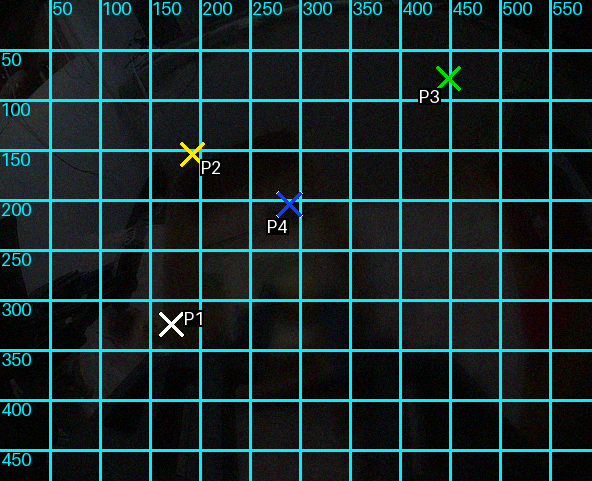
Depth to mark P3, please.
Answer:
39.2 centimeters
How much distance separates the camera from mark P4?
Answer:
25.6 centimeters
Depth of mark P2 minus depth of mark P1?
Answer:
51.9 centimeters
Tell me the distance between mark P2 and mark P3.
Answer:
82.7 centimeters
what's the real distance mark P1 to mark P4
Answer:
17.7 centimeters
